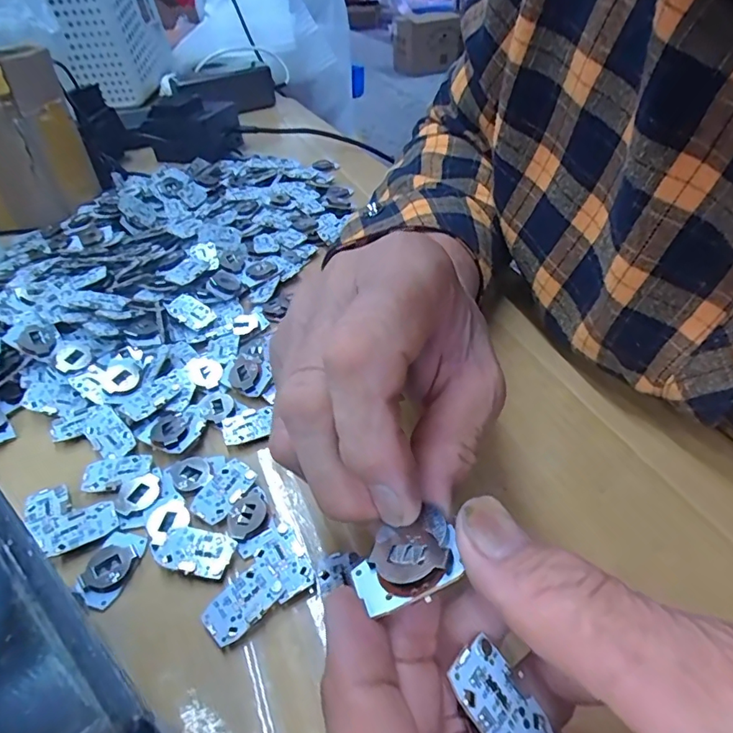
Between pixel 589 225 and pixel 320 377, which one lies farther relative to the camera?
pixel 589 225

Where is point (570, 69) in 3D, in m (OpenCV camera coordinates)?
(0.090, -0.131, 0.219)

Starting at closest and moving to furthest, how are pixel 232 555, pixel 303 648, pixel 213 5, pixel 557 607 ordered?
1. pixel 557 607
2. pixel 303 648
3. pixel 232 555
4. pixel 213 5

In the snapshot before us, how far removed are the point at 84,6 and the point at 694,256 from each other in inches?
30.12

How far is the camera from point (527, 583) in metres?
0.109

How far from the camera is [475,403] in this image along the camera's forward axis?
0.163m

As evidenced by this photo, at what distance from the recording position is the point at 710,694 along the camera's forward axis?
8.4 centimetres

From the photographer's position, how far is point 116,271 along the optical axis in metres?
0.329

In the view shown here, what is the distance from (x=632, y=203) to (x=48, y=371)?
298 mm

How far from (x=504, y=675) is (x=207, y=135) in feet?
1.784

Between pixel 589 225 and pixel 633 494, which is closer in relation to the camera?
pixel 633 494

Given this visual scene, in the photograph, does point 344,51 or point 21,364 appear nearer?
point 21,364

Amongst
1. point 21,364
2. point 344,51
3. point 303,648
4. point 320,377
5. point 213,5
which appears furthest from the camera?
point 344,51

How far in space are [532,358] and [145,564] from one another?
0.212m

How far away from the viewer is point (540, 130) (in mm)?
247

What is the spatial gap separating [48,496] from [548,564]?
0.715 feet

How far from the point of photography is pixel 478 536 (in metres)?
0.121

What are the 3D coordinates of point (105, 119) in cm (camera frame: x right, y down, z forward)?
(-28.2, -26.7, 53.7)

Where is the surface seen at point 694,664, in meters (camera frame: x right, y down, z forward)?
(0.058, 0.053, 0.088)

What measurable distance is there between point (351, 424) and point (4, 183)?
439 millimetres

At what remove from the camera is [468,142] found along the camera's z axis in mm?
324

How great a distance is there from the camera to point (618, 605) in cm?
10.0

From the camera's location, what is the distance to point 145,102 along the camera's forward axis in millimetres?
767
